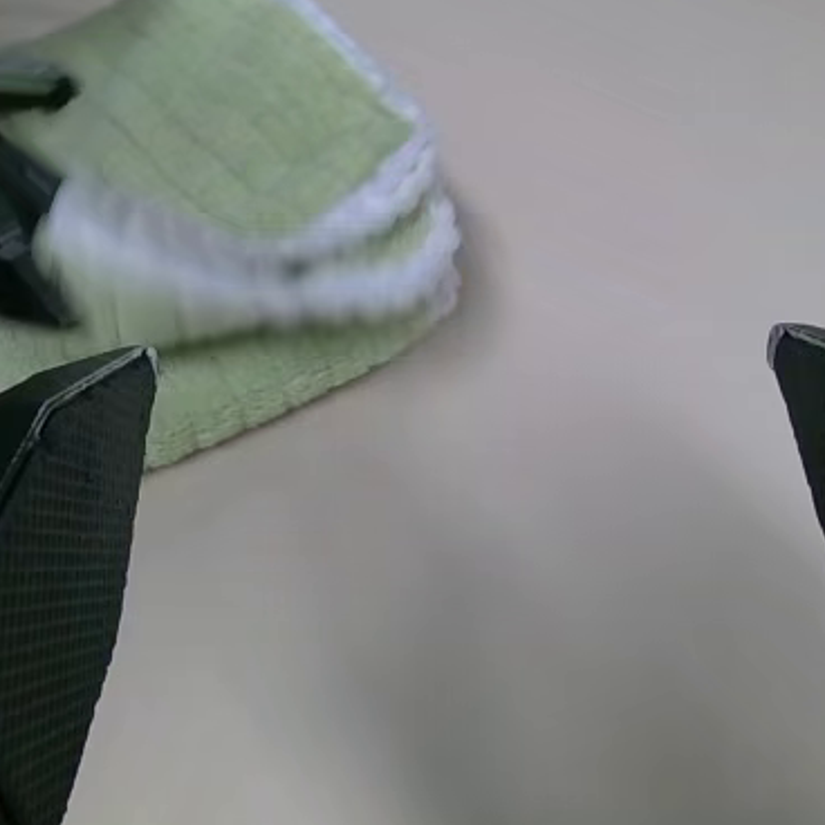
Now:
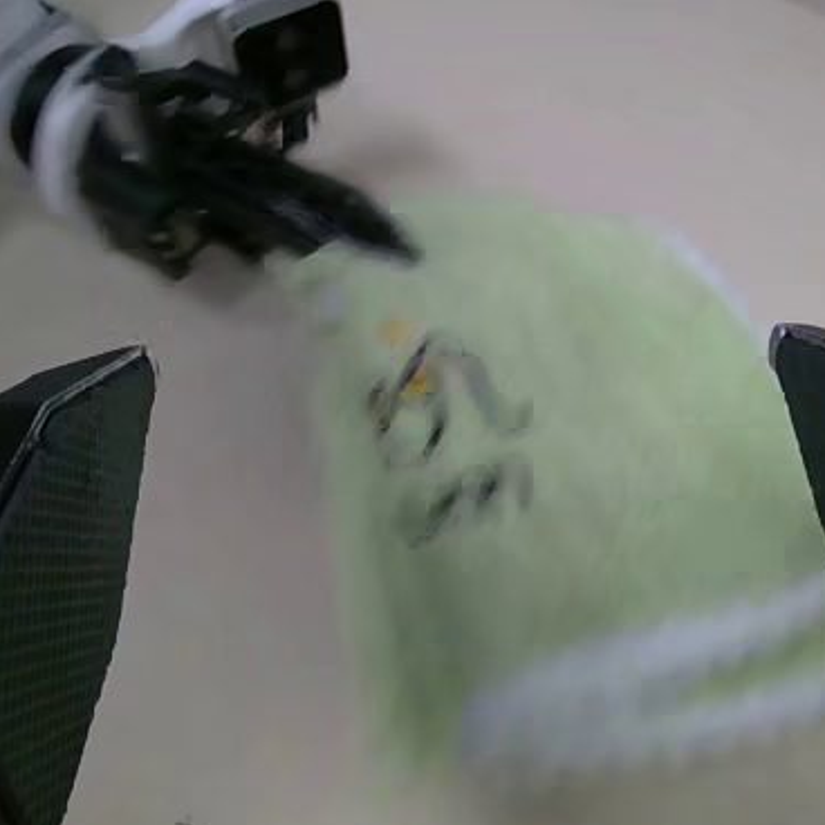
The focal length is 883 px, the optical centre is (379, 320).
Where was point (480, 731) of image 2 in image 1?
[211, 429]
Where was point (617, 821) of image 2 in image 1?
[326, 484]
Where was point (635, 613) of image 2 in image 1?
[353, 332]
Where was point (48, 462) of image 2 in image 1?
on the gripper
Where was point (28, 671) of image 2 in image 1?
on the gripper
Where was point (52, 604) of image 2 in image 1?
on the gripper
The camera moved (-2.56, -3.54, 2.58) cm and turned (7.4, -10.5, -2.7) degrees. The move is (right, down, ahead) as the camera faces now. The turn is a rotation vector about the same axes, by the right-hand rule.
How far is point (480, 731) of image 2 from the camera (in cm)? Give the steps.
In image 1: (211, 429)
Lens distortion: small
Without the rotation = (211, 429) rotated by (-7.4, 10.5, 2.7) degrees = (365, 540)
Disparity in y = 540 - 731 = -191 px
Pixels from centre = 540 - 320 = 220 px
Depth = (focal length * move down - pixels from centre * move ahead) / disparity = (883 * (-3.54) - 220 * 2.58) / (-191) = (-3125.82 - 567.6) / (-191) = -3693.42 / (-191) = 19.3 cm
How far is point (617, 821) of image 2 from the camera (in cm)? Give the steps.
In image 1: (326, 484)
Lens distortion: too large to triangulate
Depth: about 17.6 cm
